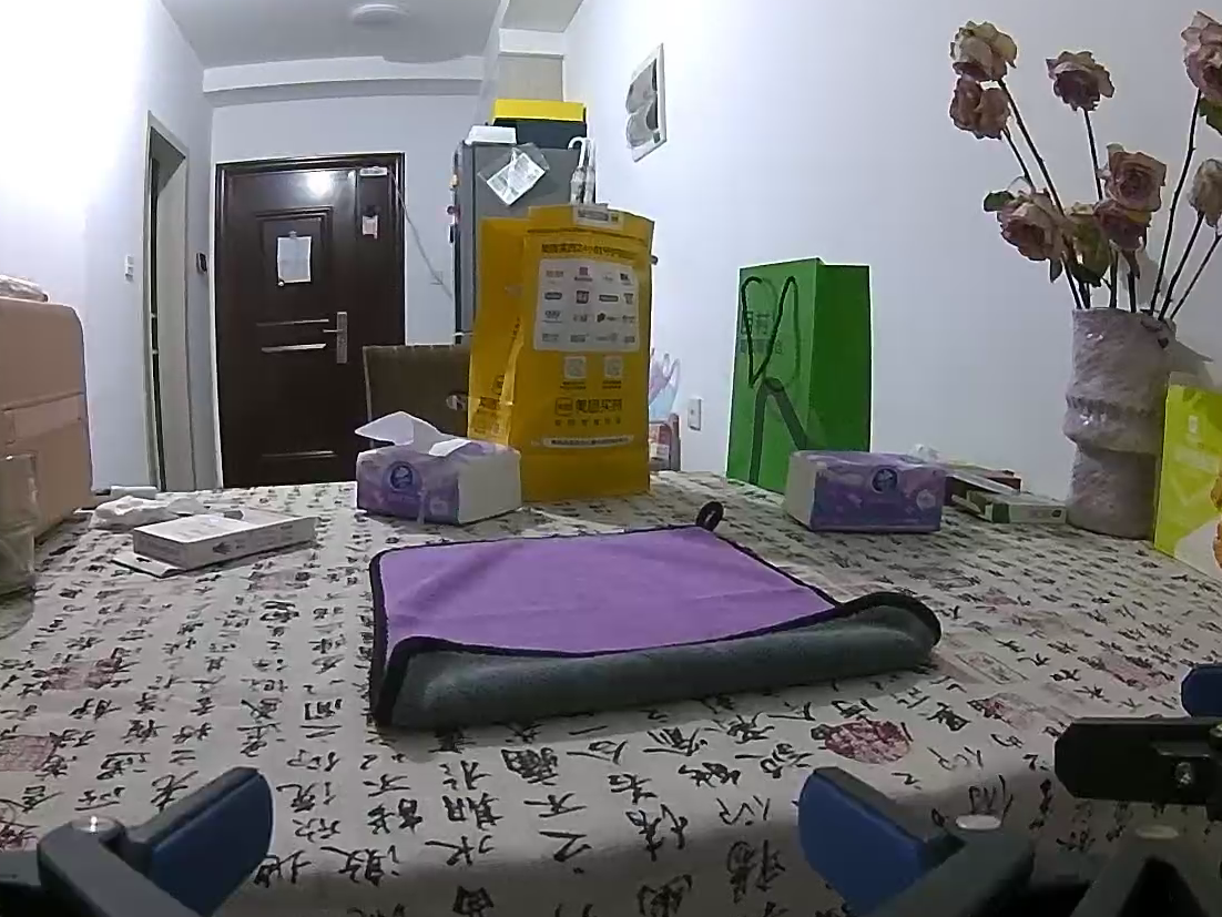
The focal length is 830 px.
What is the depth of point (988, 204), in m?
0.709
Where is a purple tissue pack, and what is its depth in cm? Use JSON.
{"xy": [834, 490], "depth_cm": 70.2}
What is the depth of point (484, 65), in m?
4.180
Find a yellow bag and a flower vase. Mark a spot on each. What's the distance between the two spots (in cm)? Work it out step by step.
Yellow bag: at (563, 321), depth ≈ 79.1 cm
Flower vase: at (1118, 355), depth ≈ 66.9 cm
Gap in the image plane ≈ 56.3 cm
Depth gap = 79.1 − 66.9 = 12.2 cm
Straight-line distance = √(gap in the image plane² + depth gap²) = √(56.3² + 12.2²) = 57.6 cm
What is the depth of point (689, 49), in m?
2.012
